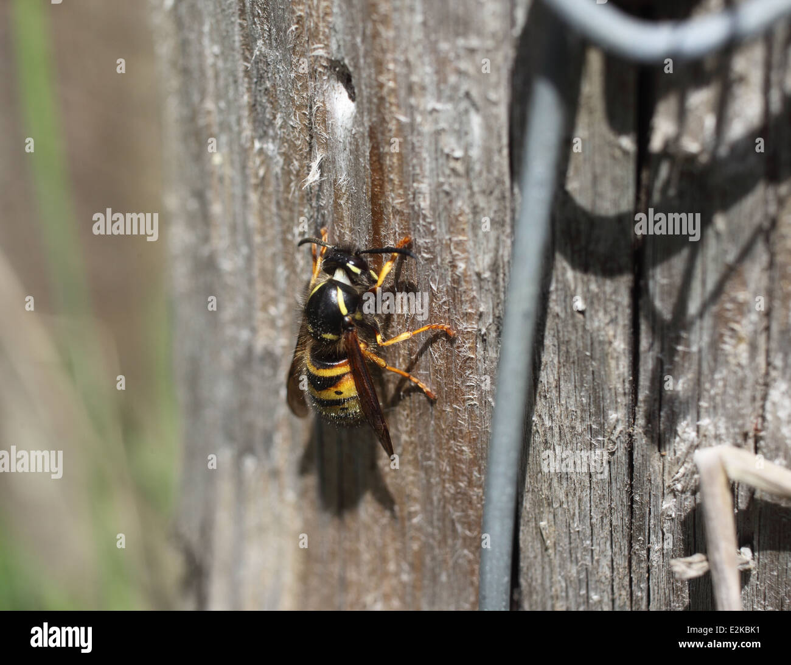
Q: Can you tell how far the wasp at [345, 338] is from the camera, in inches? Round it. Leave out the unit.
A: 3
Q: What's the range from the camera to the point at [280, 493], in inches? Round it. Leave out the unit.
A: 3
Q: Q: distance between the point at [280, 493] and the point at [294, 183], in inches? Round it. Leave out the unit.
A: 1
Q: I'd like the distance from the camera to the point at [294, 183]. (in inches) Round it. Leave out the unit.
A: 3
